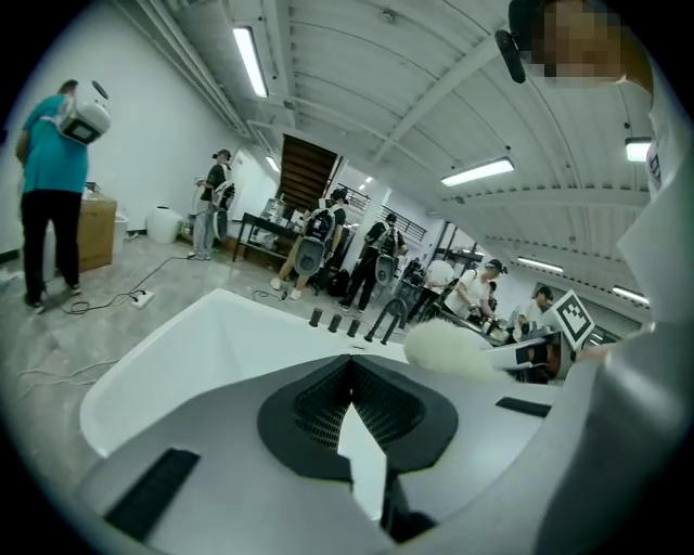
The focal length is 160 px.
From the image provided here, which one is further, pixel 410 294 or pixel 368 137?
pixel 410 294

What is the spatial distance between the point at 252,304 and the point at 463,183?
133.65 inches

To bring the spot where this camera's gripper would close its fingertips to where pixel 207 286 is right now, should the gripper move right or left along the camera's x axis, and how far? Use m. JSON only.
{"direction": "left", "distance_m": 1.506}

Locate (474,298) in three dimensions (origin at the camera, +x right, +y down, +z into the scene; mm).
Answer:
(1526, 269, 1684)

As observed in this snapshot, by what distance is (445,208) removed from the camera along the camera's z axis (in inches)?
127.29

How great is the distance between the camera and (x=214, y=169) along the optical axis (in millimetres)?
1564

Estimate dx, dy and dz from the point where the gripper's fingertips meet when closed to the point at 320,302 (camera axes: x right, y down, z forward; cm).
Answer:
(-42.5, 35.2, 234.4)

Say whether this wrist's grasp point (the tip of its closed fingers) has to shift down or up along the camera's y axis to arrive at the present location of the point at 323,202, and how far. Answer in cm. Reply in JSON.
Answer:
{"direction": "up", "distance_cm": 97.0}

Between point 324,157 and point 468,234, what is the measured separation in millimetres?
3997

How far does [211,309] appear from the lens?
0.553m

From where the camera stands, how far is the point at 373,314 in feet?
9.401

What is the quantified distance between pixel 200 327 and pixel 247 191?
5274 mm

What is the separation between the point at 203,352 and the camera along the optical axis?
472 mm

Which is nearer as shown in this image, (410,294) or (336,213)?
(336,213)

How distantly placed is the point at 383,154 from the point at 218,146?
127.50 inches

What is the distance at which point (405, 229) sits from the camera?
618.0 cm

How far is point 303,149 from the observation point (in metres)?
2.886

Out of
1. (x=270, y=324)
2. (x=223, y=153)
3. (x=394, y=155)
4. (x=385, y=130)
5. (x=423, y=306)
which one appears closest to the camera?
(x=270, y=324)

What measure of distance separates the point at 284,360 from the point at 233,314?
310 mm

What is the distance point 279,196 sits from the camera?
399.2 centimetres

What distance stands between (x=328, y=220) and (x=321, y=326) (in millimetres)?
1397

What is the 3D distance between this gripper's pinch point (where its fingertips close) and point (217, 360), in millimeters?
770

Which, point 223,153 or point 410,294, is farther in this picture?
point 410,294

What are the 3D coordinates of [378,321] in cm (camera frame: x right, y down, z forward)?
(15.7, 22.7, 80.2)

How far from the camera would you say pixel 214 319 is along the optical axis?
560 mm

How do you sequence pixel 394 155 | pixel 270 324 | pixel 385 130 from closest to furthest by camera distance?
1. pixel 270 324
2. pixel 385 130
3. pixel 394 155

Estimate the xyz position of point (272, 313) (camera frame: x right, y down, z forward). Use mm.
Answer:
(-336, 168, 688)
